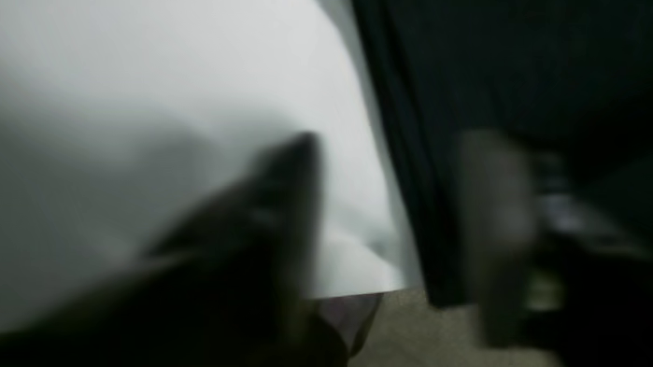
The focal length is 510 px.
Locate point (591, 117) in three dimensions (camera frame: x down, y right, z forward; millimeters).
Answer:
(-22, 87, 156)

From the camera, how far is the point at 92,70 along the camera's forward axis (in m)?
0.246

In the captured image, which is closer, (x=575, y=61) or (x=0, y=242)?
(x=575, y=61)

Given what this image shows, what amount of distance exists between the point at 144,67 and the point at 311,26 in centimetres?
8.1

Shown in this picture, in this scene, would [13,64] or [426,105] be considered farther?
[13,64]

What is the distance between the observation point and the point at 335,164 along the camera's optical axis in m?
0.216

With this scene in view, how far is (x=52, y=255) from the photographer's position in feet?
0.914

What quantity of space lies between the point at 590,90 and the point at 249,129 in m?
0.140

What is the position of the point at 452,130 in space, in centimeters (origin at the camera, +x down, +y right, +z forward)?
(-1.9, 4.6, 17.8)

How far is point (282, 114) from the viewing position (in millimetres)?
222

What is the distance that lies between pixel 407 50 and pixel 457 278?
0.091m

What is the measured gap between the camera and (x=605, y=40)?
0.541ft

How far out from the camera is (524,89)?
166mm

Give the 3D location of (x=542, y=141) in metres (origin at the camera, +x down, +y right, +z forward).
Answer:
(-0.014, 0.073, 0.162)

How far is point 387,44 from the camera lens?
190 mm

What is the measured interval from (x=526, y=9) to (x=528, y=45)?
1.3 cm

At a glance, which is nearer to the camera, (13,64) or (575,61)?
(575,61)

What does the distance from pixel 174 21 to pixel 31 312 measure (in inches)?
6.84

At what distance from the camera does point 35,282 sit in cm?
28.5

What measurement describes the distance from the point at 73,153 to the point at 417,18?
17.6 centimetres

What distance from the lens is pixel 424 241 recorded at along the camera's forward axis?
20.3 cm
